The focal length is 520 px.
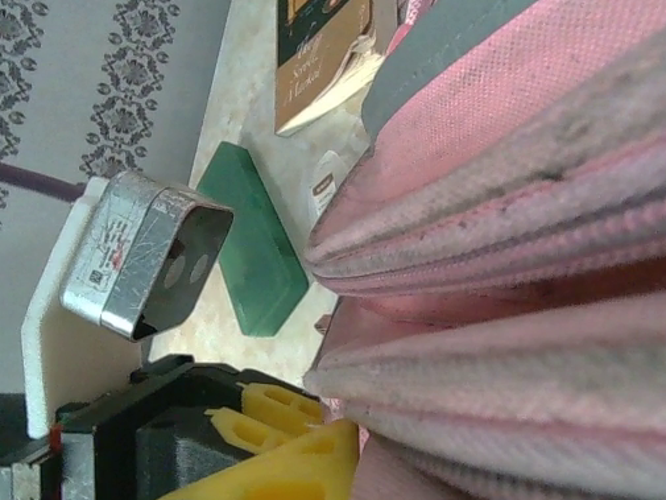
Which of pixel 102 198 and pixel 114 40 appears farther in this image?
pixel 114 40

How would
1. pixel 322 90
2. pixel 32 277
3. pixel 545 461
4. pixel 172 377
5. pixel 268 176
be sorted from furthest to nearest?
pixel 32 277, pixel 268 176, pixel 322 90, pixel 172 377, pixel 545 461

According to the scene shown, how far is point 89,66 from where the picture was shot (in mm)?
607

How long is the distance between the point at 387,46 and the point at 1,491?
1.069 ft

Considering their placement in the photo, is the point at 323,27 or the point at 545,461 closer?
the point at 545,461

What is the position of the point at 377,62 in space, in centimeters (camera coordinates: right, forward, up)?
(3.2, 36.2, 13.1)

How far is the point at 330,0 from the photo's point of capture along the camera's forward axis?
0.42 meters

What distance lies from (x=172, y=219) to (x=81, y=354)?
5.6cm

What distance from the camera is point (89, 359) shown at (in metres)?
0.17

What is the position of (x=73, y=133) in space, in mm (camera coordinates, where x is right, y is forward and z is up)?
(-298, 611, 133)

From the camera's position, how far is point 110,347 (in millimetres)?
172

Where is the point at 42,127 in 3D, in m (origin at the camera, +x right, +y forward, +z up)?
(-0.321, 0.592, 0.136)

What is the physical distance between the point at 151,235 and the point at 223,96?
485 mm

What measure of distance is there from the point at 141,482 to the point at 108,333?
0.05 metres

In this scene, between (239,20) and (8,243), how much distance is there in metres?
0.36

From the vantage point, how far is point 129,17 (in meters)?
0.62

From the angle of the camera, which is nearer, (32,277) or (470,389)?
(470,389)

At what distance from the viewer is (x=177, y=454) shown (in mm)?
131

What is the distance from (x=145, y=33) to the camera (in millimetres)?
635

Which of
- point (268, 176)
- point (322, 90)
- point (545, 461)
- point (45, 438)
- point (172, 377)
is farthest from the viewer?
point (268, 176)

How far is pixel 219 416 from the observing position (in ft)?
0.48

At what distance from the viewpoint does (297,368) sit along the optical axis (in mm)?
402

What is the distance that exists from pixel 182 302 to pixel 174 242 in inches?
1.09
